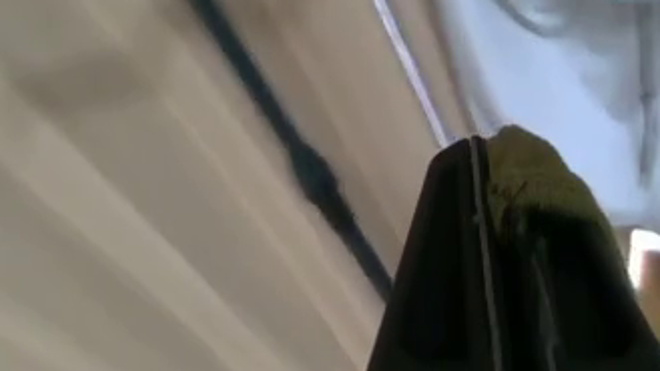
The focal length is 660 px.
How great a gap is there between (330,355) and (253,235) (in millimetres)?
329

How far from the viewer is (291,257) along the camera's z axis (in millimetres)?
928

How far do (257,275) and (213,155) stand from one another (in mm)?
233

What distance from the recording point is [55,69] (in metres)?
0.68

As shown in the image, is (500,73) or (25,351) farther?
(25,351)

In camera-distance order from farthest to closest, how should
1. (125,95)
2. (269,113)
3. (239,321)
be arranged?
(239,321) → (125,95) → (269,113)

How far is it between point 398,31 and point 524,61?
20.1 cm

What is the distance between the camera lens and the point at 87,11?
643 mm

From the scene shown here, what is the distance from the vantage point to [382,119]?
2.587 ft

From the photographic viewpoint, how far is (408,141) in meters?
0.82

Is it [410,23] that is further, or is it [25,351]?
[25,351]

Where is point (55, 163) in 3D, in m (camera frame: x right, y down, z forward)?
(-0.286, -0.024, 0.751)

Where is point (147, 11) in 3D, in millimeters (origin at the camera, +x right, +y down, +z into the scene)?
(-168, -166, 656)

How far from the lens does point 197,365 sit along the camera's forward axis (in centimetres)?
104.3

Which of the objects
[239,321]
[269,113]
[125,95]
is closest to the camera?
[269,113]

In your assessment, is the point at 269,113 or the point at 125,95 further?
the point at 125,95

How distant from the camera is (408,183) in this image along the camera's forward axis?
0.87 m

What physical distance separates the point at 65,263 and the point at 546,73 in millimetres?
616

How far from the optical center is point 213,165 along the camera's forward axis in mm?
790

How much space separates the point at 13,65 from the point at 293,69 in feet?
0.86

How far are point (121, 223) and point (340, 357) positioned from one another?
1.535 feet

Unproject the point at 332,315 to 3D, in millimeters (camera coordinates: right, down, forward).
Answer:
(7, 203, 1036)

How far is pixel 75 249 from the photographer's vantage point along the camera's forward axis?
0.83 meters
